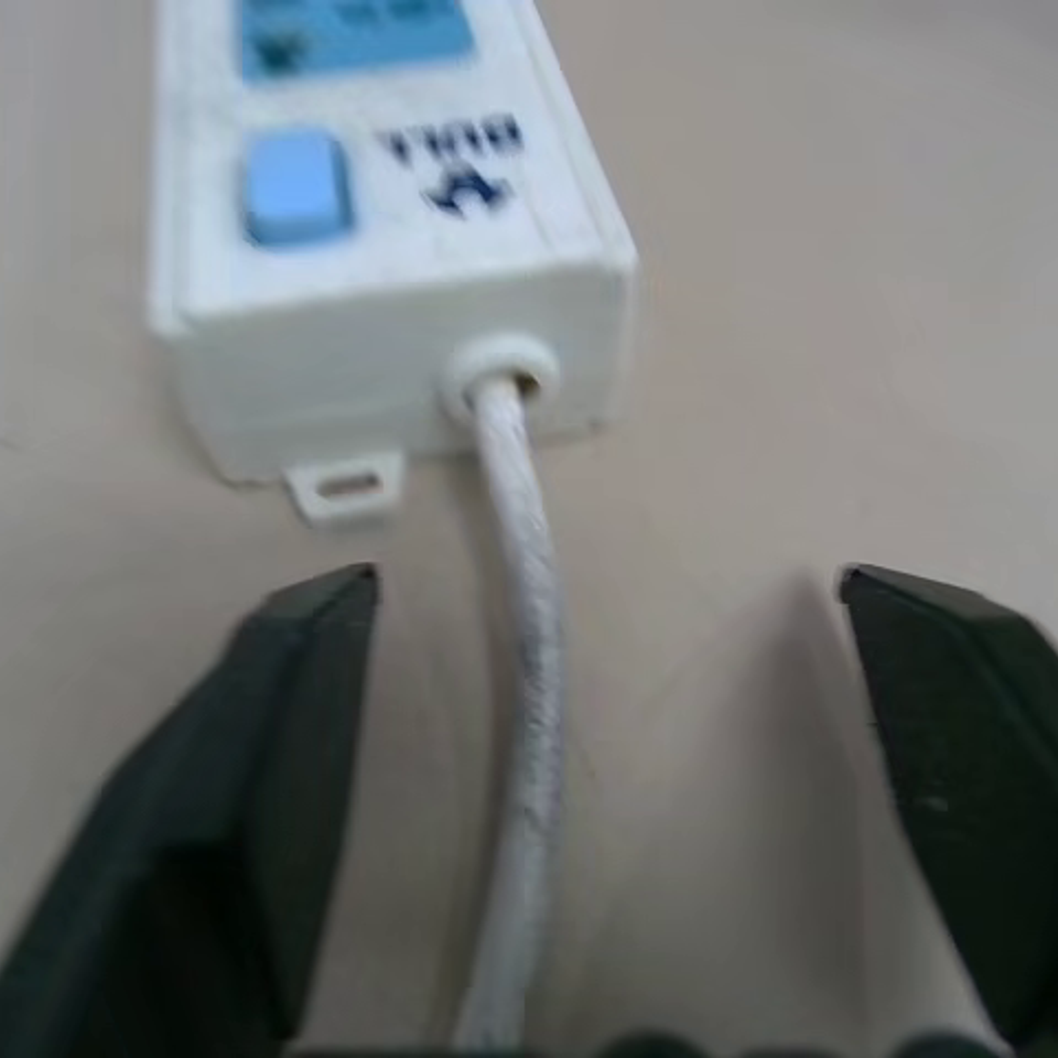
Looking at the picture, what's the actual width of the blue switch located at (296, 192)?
Probably around 13 mm.

